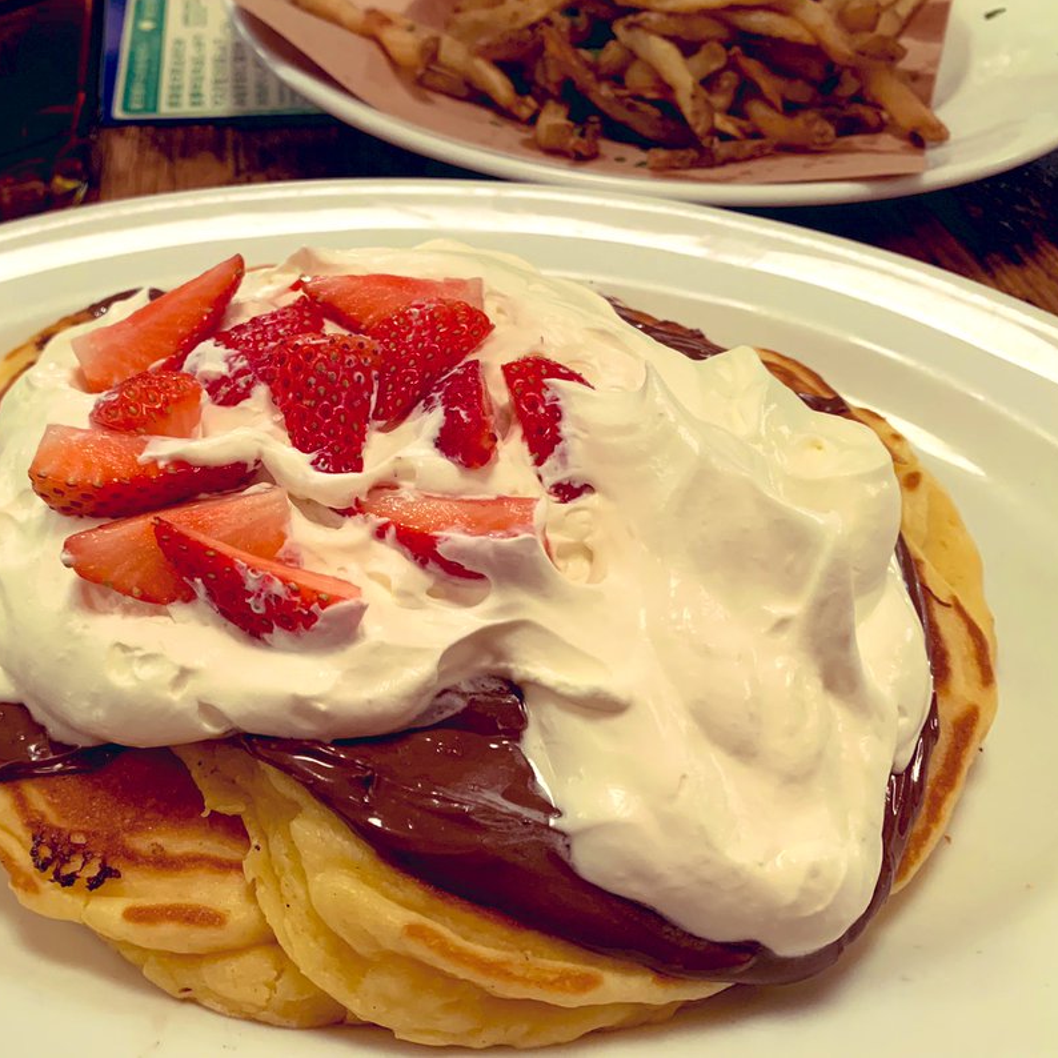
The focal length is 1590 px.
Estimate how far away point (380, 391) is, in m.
0.278
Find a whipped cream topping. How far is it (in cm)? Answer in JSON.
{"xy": [598, 626], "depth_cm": 24.3}
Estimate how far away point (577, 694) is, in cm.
23.6
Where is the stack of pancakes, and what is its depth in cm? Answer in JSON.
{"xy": [284, 853], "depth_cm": 25.0}
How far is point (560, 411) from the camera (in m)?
0.265
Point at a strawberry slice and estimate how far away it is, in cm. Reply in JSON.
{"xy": [145, 557], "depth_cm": 25.2}
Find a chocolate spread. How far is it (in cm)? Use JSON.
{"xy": [391, 778], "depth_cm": 24.1}
